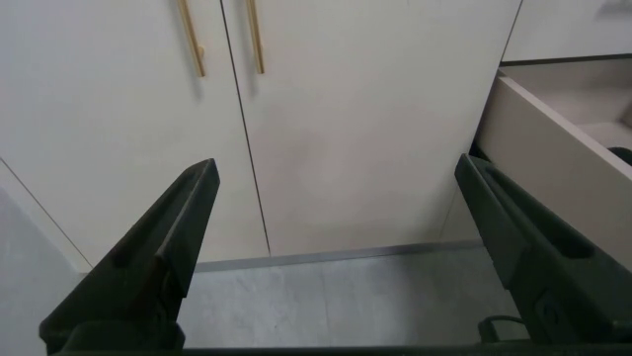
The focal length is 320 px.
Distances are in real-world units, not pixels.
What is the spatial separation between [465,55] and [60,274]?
2.757 feet

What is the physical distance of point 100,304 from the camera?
0.211 ft

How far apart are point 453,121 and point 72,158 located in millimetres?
625

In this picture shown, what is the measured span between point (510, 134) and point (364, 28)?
28.8 cm

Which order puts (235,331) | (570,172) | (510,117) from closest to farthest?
(570,172)
(510,117)
(235,331)

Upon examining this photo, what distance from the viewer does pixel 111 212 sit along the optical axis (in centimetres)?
57.8

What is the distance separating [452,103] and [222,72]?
14.24 inches

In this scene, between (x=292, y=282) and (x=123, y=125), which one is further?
(x=292, y=282)

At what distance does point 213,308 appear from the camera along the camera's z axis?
29.40 inches

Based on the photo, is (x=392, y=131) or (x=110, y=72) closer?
(x=110, y=72)

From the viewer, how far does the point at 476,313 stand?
73.2 cm

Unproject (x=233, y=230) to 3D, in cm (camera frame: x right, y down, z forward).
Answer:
(-17.0, 10.2, 65.6)

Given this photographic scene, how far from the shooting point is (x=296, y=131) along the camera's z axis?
1.694ft

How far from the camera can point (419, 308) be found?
745mm

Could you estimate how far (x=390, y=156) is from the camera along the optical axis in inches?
22.54

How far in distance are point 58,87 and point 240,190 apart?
0.990 feet

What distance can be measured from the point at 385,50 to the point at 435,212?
0.385 meters

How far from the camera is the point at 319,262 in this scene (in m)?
0.842

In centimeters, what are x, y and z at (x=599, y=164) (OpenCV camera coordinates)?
(32.5, -1.9, 35.7)

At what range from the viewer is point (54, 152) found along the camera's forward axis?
48.4 cm

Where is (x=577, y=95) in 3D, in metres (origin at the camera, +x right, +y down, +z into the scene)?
(0.468, -0.154, 0.559)

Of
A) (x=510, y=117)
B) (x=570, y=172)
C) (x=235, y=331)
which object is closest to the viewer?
(x=570, y=172)

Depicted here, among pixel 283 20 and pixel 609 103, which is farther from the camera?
pixel 609 103
